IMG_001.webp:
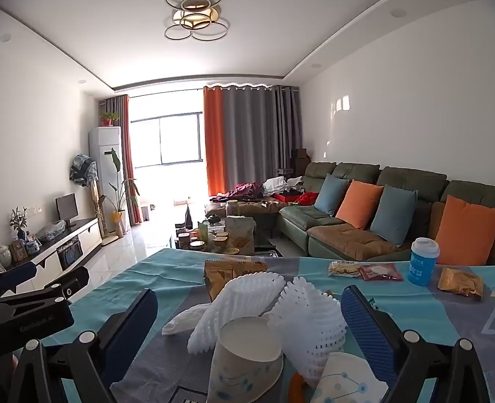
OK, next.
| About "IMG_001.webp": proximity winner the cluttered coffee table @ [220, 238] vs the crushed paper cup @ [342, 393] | the crushed paper cup |
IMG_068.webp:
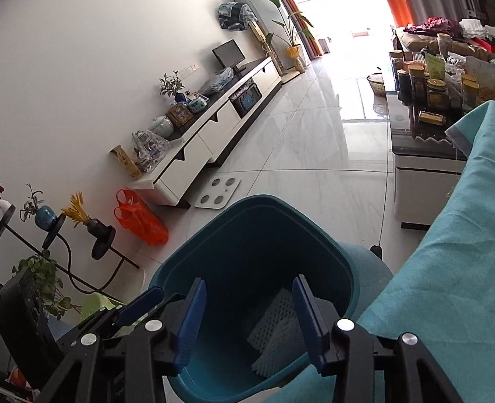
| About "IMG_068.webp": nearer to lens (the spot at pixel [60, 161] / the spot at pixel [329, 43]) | the spot at pixel [60, 161] |
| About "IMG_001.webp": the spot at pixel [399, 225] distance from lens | 1.2 m |
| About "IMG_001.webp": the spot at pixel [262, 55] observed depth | 2.6 m |
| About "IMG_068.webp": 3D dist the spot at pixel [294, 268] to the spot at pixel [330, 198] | 0.9 m |
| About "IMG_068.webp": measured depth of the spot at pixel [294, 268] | 0.3 m |
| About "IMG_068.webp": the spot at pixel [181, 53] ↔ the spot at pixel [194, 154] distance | 1.1 m |
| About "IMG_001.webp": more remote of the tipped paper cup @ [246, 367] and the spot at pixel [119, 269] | the spot at pixel [119, 269] |
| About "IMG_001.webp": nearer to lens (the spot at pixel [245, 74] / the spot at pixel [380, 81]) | the spot at pixel [380, 81] |
